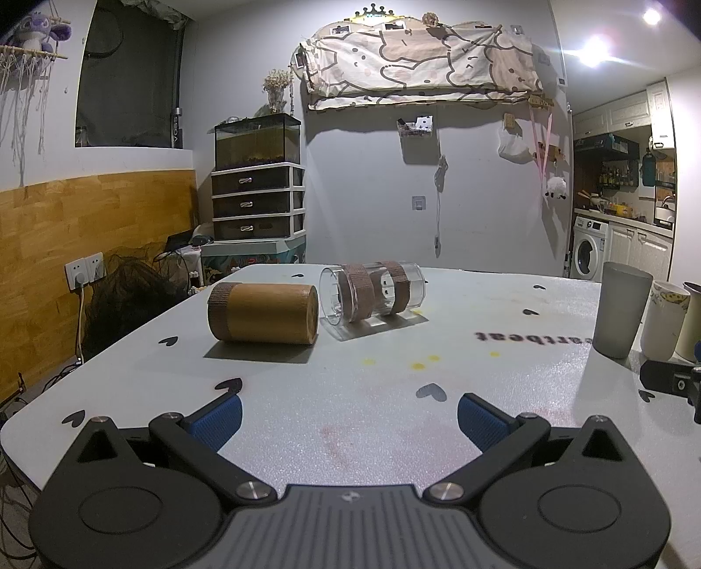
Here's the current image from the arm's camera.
Prompt: Looking at this photo, what's the depth of the wooden cup at column 263, row 313?
Response: 13.8 inches

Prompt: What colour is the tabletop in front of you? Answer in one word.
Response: White

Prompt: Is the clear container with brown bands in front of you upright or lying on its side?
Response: Lying on its side

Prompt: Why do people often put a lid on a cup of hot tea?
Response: A lid helps keep the tea warm for longer and prevents spills.

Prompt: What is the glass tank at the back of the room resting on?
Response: The glass tank is on top of a stack of drawers.

